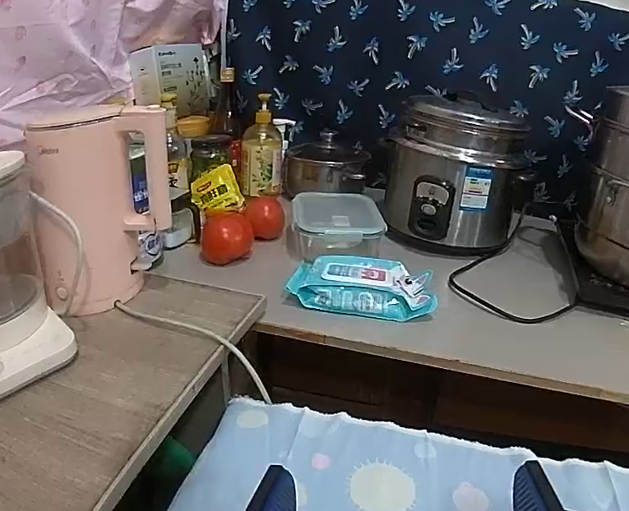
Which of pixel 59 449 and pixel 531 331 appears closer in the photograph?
pixel 59 449

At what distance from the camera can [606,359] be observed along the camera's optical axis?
596 mm

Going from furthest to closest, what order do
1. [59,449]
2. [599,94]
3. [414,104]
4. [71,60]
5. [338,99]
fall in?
[338,99] > [599,94] > [414,104] > [71,60] > [59,449]

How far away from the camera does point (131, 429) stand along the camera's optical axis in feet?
1.387

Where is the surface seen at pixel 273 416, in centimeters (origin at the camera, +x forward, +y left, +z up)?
(50.4, 4.5, -16.4)

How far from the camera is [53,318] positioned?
53.8 cm

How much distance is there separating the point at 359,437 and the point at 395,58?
0.845 metres

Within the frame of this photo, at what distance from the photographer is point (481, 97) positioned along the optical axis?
1009 millimetres

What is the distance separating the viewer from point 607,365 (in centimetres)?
58.3

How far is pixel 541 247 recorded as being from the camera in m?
0.958

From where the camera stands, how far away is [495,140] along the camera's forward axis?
2.622 feet

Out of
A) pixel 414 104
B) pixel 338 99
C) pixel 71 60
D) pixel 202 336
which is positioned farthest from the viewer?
pixel 338 99

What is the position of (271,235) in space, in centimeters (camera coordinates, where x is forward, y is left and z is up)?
(88.3, 7.5, 3.6)

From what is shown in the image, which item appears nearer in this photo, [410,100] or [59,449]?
[59,449]

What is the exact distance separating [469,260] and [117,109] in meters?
0.622

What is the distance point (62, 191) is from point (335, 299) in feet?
1.229

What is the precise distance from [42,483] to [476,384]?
58.8cm

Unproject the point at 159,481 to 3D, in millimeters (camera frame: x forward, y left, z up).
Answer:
(436, 157, -208)

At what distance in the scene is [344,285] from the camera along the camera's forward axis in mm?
669

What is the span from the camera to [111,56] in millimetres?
852

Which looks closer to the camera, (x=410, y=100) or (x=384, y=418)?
(x=384, y=418)

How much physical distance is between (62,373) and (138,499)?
0.163 metres

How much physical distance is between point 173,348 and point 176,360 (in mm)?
23
